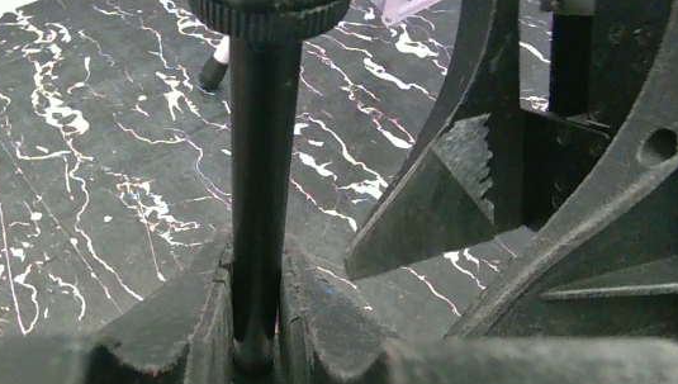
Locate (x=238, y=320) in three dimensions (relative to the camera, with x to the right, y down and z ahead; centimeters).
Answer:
(-2.1, 2.6, 11.2)

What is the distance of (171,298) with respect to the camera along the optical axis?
3.68 inches

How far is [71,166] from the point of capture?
380 millimetres

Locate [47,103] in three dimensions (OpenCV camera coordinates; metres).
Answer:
(-0.238, -0.072, 0.418)

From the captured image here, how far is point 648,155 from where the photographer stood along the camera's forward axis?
140 millimetres

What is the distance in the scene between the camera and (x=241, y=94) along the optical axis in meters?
0.076

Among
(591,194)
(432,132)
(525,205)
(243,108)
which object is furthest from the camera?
(525,205)

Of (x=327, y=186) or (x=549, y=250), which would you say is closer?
(x=549, y=250)

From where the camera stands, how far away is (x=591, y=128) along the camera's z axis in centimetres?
19.2

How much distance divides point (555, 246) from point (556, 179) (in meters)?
0.073

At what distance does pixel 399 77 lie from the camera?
0.495 m

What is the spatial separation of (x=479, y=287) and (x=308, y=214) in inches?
4.72

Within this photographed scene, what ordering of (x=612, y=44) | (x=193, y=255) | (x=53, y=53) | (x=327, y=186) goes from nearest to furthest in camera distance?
(x=612, y=44), (x=193, y=255), (x=327, y=186), (x=53, y=53)

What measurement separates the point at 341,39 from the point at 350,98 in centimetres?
8.4

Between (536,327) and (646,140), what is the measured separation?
2.10 inches

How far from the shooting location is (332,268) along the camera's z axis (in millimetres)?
358

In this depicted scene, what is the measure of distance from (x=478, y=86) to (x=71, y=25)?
17.03 inches

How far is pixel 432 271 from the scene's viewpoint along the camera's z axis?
36.7 cm

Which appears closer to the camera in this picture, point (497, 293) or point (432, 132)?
point (497, 293)

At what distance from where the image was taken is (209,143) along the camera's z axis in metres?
0.414

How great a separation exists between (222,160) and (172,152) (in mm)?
38

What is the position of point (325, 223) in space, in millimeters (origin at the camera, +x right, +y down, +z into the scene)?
(-11, 22, 379)
